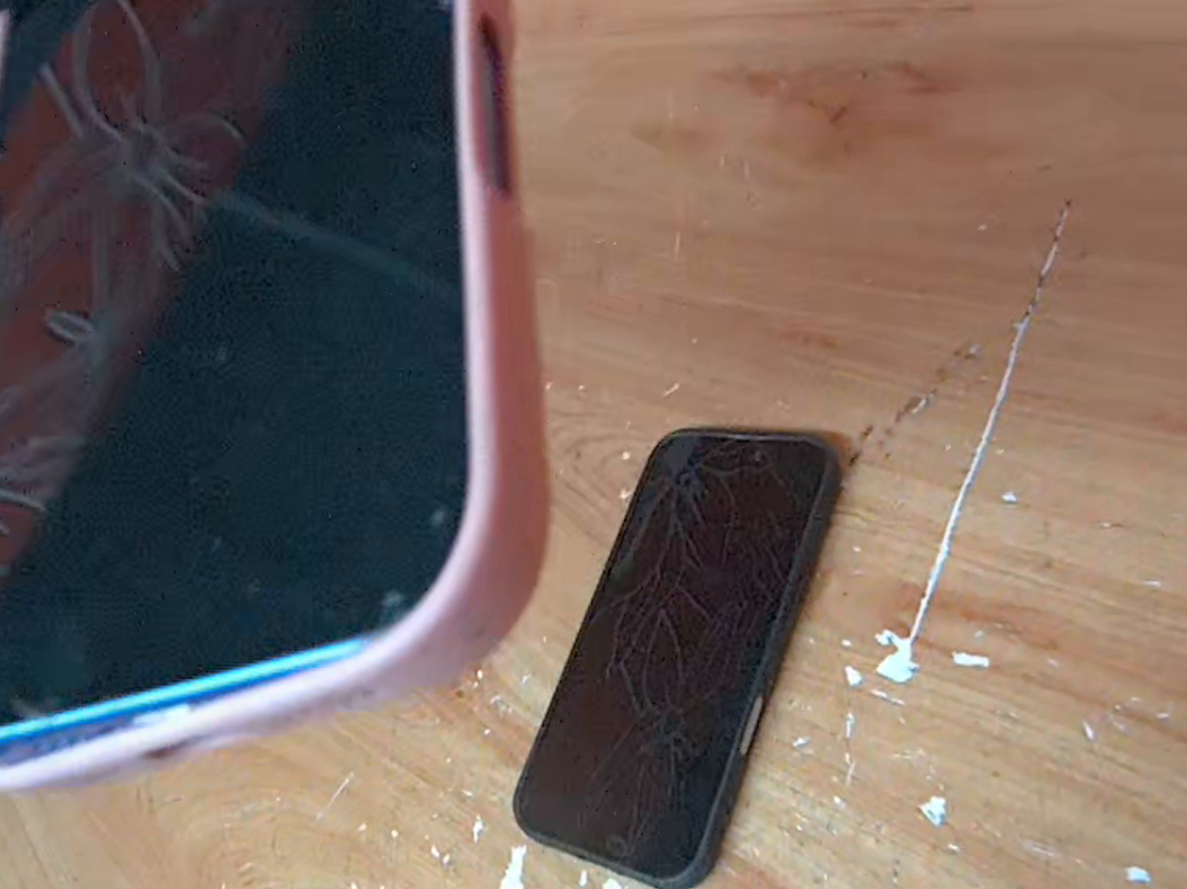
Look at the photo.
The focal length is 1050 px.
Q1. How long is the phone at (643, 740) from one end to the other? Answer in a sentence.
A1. The length of the phone at (643, 740) is about 5.9 in.

